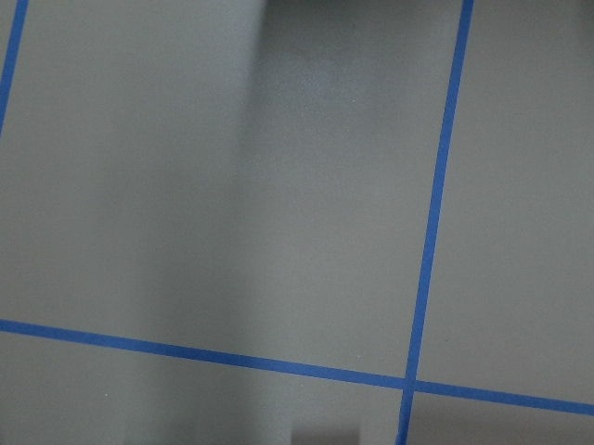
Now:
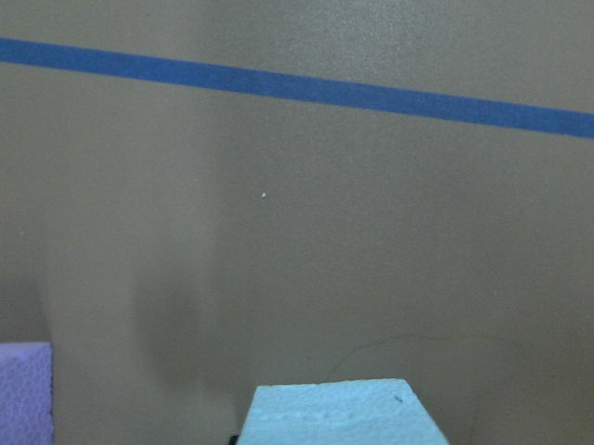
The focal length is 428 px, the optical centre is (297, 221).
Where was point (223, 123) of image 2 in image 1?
[87, 359]
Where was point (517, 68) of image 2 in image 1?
[226, 334]
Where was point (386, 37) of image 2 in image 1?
[165, 319]
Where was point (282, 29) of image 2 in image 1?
[116, 314]
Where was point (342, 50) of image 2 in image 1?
[145, 325]
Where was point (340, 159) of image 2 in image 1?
[142, 376]
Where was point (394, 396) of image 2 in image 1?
out of view
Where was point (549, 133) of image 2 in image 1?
[239, 365]
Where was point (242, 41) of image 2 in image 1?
[97, 319]
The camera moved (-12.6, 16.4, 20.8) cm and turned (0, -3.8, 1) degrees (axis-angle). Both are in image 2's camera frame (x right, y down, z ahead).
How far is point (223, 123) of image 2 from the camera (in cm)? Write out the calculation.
Same point in image 1: (87, 359)
Lens distortion: small
Corrected for the turn = (87, 359) rotated by (0, 3.8, -1) degrees = (123, 358)
Parallax in y = 358 - 123 = 235 px
Pixels from centre = 358 - 221 = 137 px
Depth = (focal length * move down - pixels from centre * move ahead) / parallax = (428 * 16.4 - 137 * 20.8) / 235 = (7019.2 - 2849.6) / 235 = 4169.6 / 235 = 17.7 cm
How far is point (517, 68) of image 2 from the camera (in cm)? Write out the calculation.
Same point in image 1: (226, 334)
Lens distortion: small
Corrected for the turn = (226, 334) rotated by (0, 3.8, -1) degrees = (257, 334)
Parallax in y = 334 - 68 = 266 px
Pixels from centre = 334 - 221 = 113 px
Depth = (focal length * move down - pixels from centre * move ahead) / parallax = (428 * 16.4 - 113 * 20.8) / 266 = (7019.2 - 2350.4) / 266 = 4668.8 / 266 = 17.6 cm
